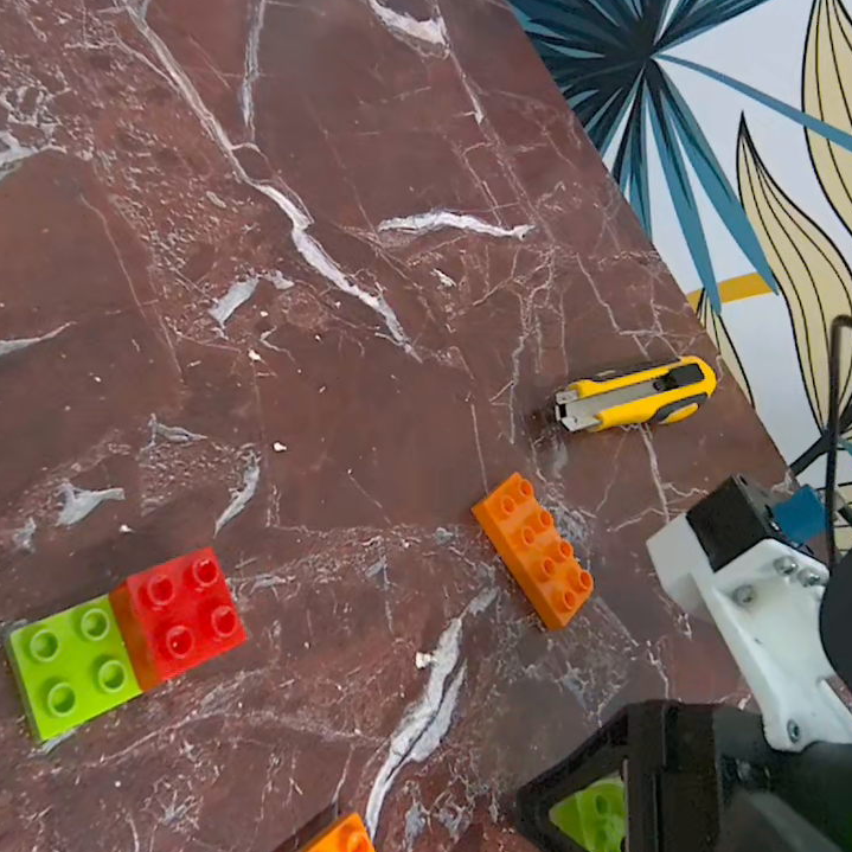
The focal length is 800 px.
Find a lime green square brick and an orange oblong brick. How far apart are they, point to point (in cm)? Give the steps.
Lime green square brick: at (71, 664), depth: about 24.8 cm
Orange oblong brick: at (538, 555), depth: about 37.6 cm
Difference across the image: about 17.8 cm
Depth difference = 37.6 - 24.8 = 12.8 cm
Distance = sqrt(difference across the image^2 + depth difference^2) = sqrt(17.8^2 + 12.8^2) = 21.9 cm
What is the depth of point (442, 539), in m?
0.36
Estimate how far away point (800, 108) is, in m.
0.55
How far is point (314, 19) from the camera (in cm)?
47.7
